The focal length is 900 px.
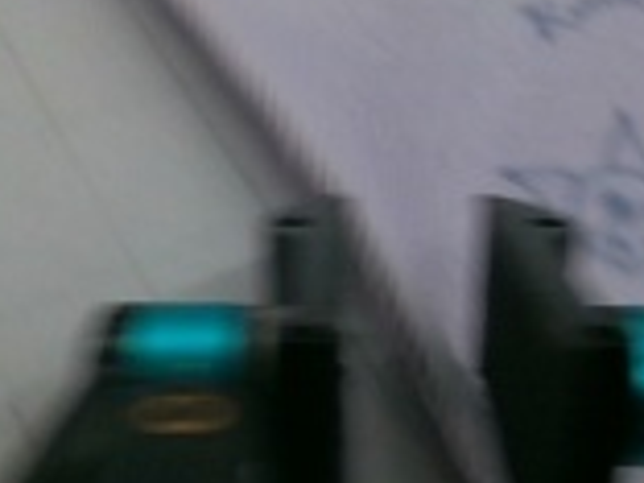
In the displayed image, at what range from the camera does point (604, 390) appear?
0.075 m

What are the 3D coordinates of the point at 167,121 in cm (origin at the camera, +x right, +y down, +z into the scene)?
(-2.2, -1.7, 12.9)

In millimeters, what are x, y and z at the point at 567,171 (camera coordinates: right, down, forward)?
(38, -11, 140)

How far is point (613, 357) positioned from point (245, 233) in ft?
0.193

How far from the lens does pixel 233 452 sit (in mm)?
65

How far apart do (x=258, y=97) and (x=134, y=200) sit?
0.022 m

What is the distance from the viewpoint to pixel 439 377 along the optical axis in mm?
100

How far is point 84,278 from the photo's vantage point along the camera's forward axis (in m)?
0.111

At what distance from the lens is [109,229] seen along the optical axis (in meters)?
0.116

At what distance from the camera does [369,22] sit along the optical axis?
15.0 cm

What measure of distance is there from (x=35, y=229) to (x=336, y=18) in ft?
0.203

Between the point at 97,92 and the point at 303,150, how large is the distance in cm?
3.3

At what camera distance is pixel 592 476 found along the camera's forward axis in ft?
0.252

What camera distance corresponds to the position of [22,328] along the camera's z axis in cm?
10.6

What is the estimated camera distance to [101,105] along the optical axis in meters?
0.128

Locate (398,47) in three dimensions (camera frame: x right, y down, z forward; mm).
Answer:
(13, -32, 148)

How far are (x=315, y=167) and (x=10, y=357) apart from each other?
0.044m

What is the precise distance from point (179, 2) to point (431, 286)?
0.195ft
